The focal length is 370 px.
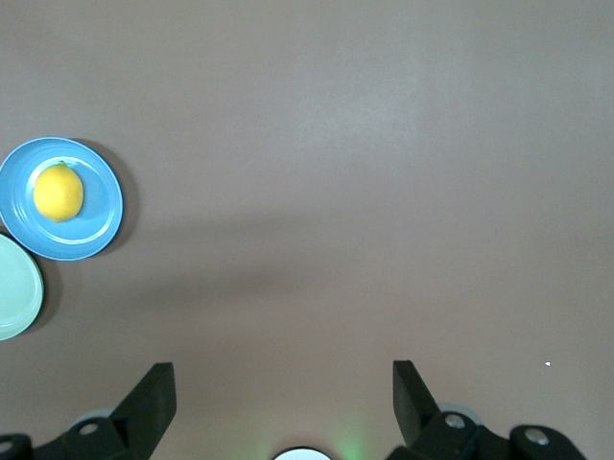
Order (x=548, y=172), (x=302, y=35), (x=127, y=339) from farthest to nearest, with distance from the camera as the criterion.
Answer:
(x=127, y=339) → (x=548, y=172) → (x=302, y=35)

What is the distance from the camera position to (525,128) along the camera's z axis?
0.593m

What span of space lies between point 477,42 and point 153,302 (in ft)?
2.223

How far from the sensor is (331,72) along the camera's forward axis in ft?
1.888

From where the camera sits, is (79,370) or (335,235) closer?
(335,235)

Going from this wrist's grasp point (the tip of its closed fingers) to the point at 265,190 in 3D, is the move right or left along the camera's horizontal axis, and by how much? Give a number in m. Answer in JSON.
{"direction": "left", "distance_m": 0.061}

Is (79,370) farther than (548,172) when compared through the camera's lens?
Yes

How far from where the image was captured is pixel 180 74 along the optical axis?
1.882 feet

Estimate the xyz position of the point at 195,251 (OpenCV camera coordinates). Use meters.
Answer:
(-0.192, 0.034, 0.626)

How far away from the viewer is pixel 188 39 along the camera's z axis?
565 mm

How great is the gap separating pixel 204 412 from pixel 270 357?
6.48 inches

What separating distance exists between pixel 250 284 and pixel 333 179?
8.88 inches

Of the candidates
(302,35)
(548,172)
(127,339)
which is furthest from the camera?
(127,339)

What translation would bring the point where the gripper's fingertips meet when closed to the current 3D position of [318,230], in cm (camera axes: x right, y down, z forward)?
(2.7, -6.2, 45.7)

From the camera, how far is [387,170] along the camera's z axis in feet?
1.981

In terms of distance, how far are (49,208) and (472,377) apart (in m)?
0.760

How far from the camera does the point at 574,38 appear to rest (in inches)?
22.39

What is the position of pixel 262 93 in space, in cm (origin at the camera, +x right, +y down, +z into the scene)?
(-7.4, -21.7, 58.0)

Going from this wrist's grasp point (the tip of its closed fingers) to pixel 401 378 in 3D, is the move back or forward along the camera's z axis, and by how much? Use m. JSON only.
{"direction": "back", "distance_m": 0.030}

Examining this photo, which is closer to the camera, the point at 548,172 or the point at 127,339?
the point at 548,172

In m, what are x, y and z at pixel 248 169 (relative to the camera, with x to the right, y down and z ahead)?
(-0.098, -0.101, 0.601)

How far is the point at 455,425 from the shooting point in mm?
101

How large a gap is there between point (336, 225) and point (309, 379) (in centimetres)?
28.6

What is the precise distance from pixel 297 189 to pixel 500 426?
0.583 meters

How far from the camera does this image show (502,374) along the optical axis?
2.203ft

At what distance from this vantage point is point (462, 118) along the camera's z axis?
58.9 centimetres

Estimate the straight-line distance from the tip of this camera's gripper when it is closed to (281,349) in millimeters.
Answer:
518
